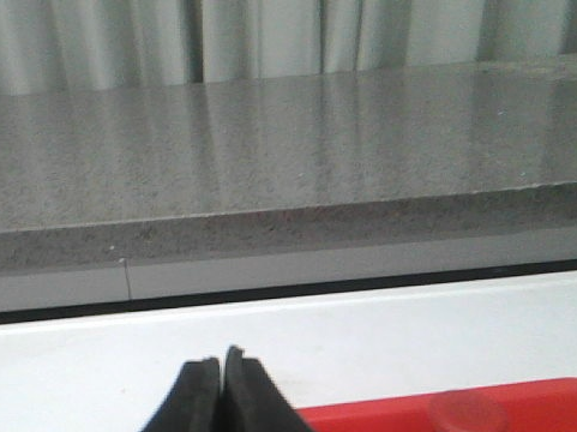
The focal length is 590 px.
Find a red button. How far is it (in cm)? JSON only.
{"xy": [463, 414], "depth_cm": 30.8}
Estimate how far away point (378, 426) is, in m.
0.382
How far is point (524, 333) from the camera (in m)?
0.496
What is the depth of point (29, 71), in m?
1.008
